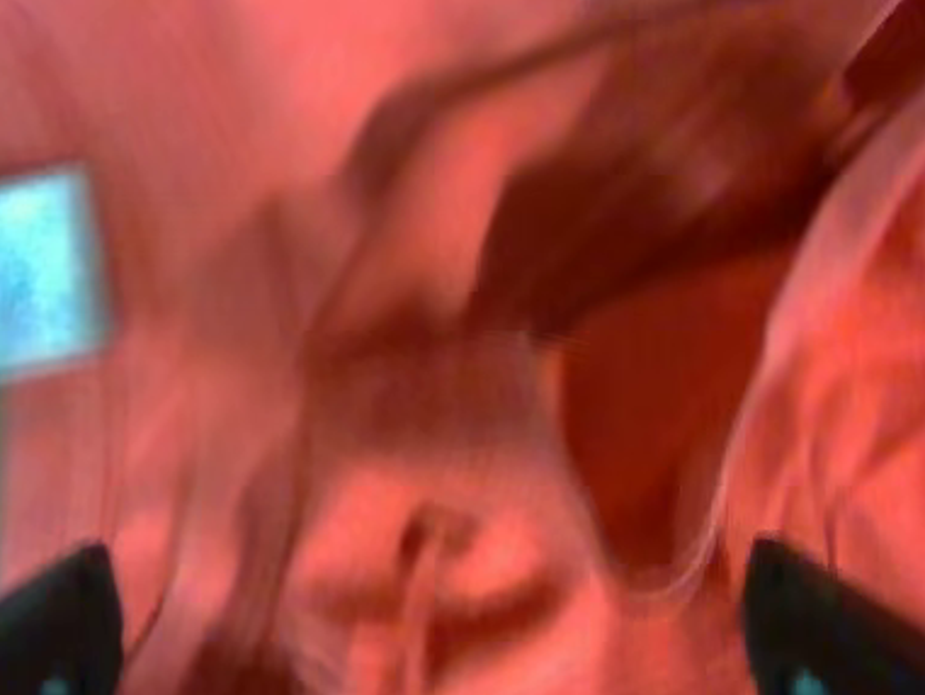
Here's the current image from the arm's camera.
Tell the distance of the fingers tips to the T-shirt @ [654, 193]. Report lengths in cm.
Answer: 8.5 centimeters
